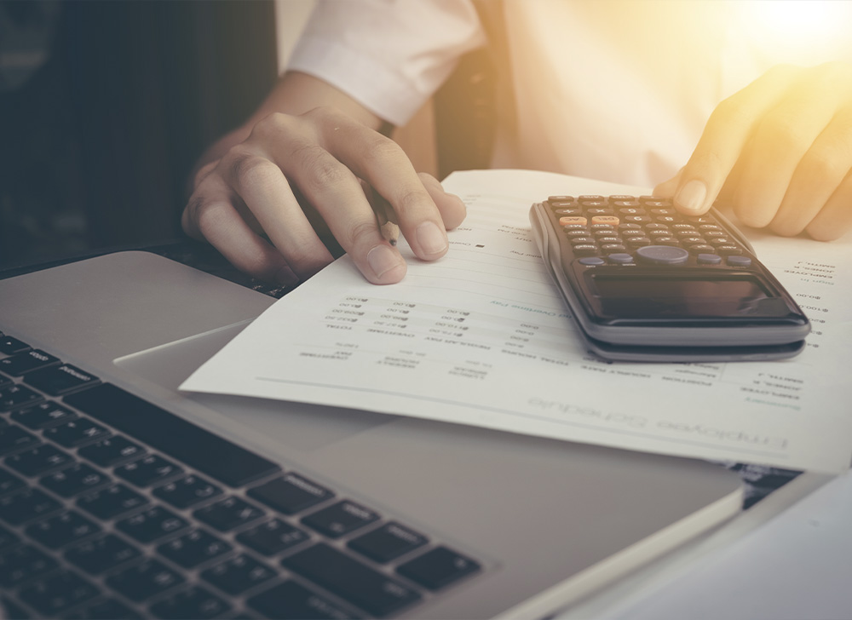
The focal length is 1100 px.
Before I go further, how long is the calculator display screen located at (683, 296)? ~2.9 in
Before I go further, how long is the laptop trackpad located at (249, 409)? ~3.8 in
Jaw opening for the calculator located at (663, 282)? ~2.6 in
